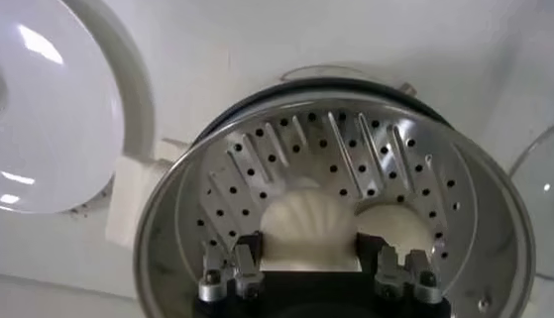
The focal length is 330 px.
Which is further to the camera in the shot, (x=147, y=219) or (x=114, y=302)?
(x=114, y=302)

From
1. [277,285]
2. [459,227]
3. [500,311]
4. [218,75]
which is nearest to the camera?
[277,285]

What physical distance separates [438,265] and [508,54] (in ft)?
0.854

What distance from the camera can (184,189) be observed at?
0.300 meters

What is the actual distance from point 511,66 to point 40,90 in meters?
0.579

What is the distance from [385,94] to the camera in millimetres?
208

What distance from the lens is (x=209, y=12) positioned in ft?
1.233

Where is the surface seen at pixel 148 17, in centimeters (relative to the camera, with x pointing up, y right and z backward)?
(16.3, -14.8, -38.3)

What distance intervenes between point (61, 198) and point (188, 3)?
32.4 cm

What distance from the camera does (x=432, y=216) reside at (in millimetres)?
294

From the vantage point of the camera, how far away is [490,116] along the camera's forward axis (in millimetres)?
395

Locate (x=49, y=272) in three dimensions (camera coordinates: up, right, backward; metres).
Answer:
(-0.188, -0.375, -0.548)

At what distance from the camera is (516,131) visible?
40.0 centimetres

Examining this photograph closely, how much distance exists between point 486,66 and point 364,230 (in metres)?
0.262

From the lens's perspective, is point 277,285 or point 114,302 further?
point 114,302

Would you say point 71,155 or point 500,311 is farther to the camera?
point 71,155

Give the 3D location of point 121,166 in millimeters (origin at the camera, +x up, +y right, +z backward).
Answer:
(-6, -115, -246)

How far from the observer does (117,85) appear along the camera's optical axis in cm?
38.9

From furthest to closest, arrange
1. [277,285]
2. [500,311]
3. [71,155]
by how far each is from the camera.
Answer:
[71,155] → [500,311] → [277,285]

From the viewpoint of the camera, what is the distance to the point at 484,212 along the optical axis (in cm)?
27.2

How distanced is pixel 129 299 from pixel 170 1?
18.82 inches

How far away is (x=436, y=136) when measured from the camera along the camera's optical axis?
26.3cm

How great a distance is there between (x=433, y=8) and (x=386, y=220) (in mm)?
249
